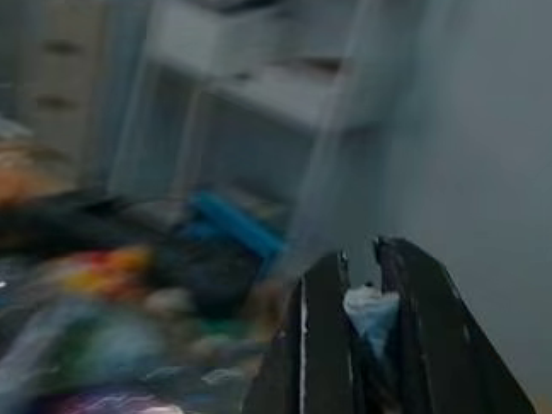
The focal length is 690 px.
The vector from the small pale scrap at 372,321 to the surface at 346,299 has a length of 5 mm.
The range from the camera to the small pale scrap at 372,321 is 87 mm.
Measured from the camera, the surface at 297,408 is 74 mm away.
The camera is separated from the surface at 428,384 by 74 mm.
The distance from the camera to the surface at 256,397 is 80 mm.
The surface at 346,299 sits 90 mm from the camera.
